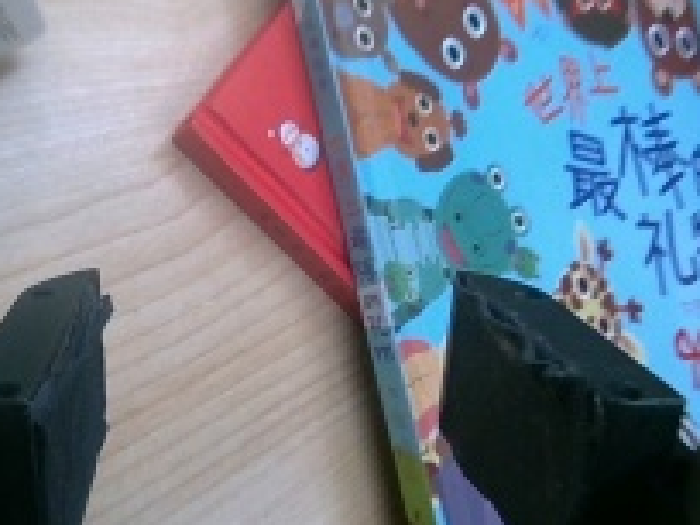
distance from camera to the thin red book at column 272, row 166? 190 millimetres.
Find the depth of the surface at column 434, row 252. It's roughly 207 millimetres from the lens.
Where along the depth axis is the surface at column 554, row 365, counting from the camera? The surface at column 554, row 365 sits about 87 millimetres away.
